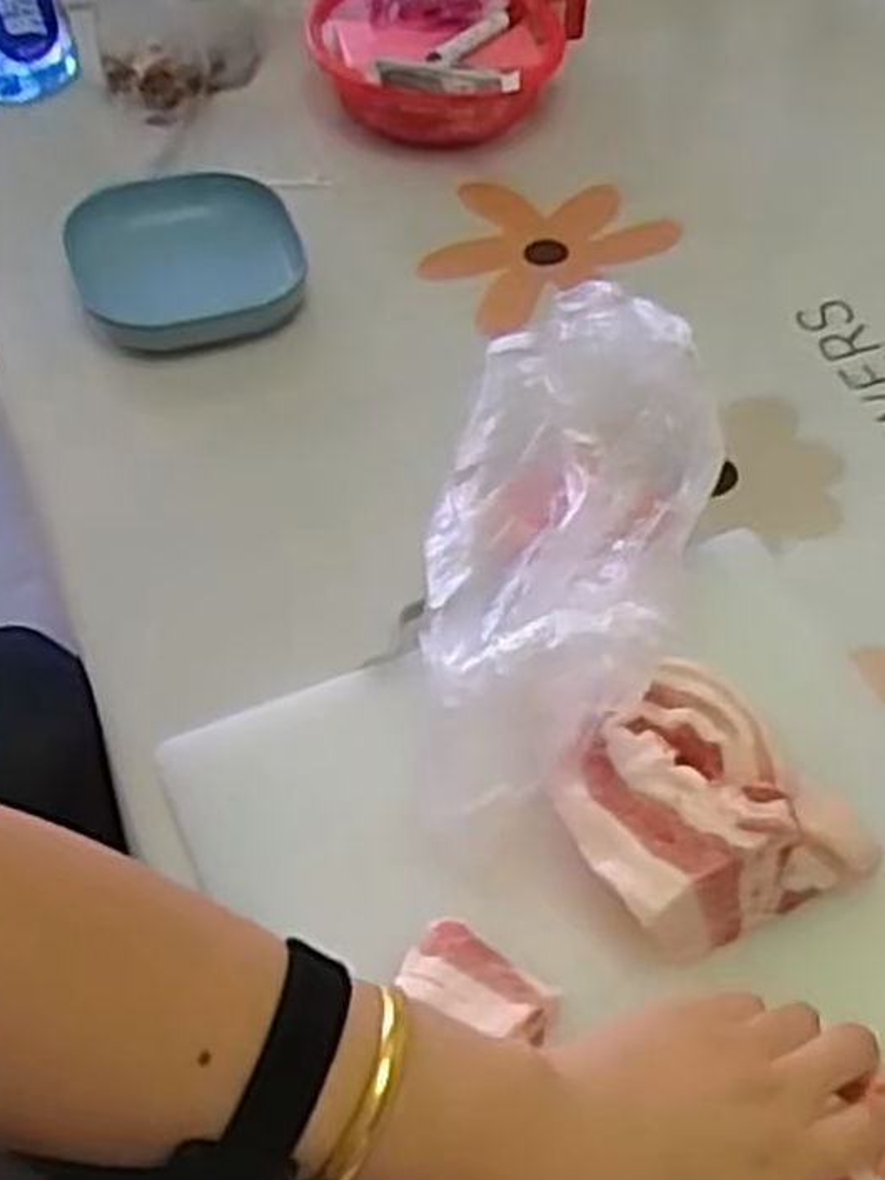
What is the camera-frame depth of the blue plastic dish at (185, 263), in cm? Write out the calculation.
Edges: (67, 263), (307, 263)
Actual span across the line of sight ≈ 14.8 cm
Span in pixels = 307 - 67 = 240 px
Focal length ≈ 1280 px
Depth = focal length · actual span / span in pixels = 1280 · 14.8 / 240 = 78.9 cm
